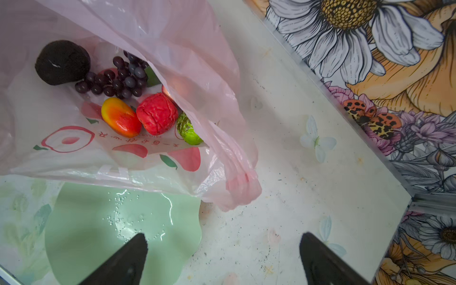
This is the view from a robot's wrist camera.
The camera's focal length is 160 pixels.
Keeping the gripper fixed, which way in the image must the pale green dish at 98,216 be moved to line up with it: left or right?
Right

To get to the plastic bag at 59,143, what vertical direction in the photo does the pale green dish at 98,216 need to move in?
Up

As pictured, are the gripper fingers to the left or the right of the plastic bag at 59,143?
Right

